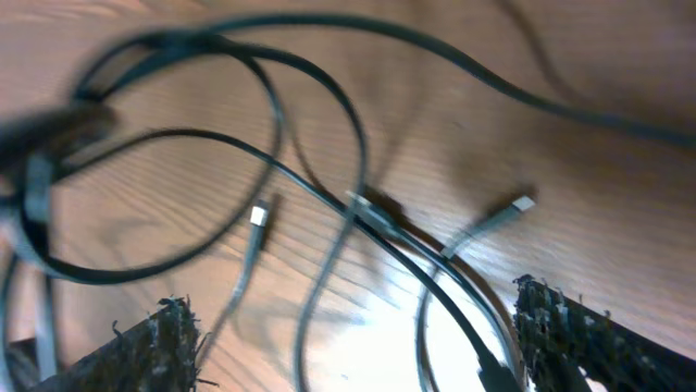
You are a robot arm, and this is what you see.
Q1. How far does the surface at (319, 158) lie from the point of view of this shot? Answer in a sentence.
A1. The depth is 21.9 cm.

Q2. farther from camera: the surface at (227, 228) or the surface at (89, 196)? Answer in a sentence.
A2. That would be the surface at (89, 196).

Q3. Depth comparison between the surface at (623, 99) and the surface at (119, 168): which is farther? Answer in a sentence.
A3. The surface at (119, 168) is further away.

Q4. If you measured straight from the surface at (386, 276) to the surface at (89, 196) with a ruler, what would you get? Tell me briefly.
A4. Around 34.3 cm, point to point.

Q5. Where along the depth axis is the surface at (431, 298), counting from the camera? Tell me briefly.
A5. Depth: 18.2 cm.

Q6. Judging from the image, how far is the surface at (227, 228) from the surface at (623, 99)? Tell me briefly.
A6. 24.0 cm or so.

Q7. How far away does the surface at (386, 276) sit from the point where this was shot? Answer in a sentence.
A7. The surface at (386, 276) sits about 19.4 cm away.

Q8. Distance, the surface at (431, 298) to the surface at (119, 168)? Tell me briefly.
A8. approx 31.8 cm

